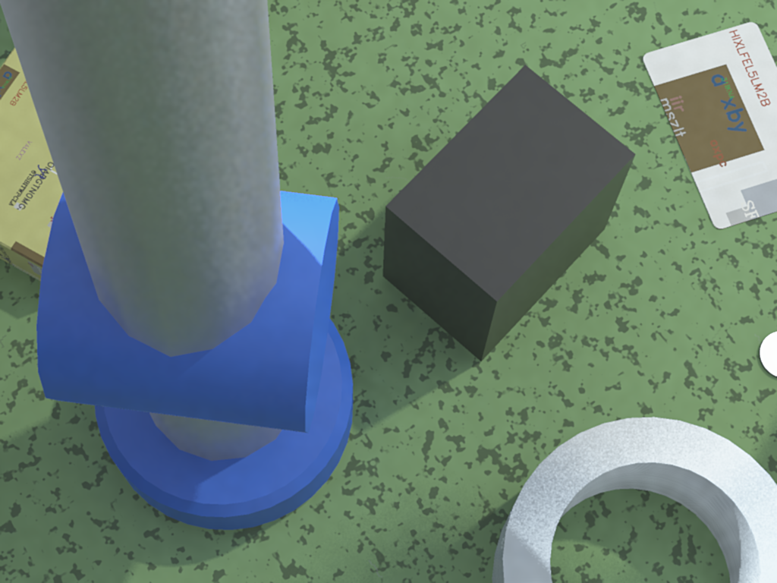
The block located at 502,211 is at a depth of 57.4 cm.
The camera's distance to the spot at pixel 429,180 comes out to 57.8 cm.
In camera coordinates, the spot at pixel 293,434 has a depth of 59.0 cm.
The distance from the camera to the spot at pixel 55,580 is 60.6 cm.
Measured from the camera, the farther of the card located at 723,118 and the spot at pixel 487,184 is the card located at 723,118.
